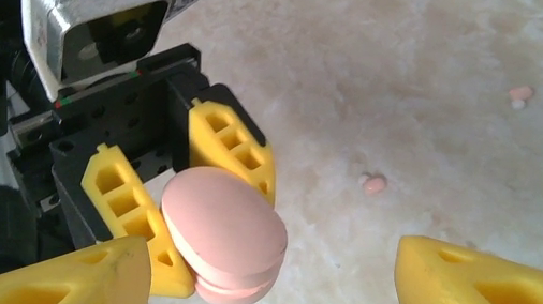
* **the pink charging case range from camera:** 6.1 inches
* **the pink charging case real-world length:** 2.3 inches
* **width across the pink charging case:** 1.5 inches
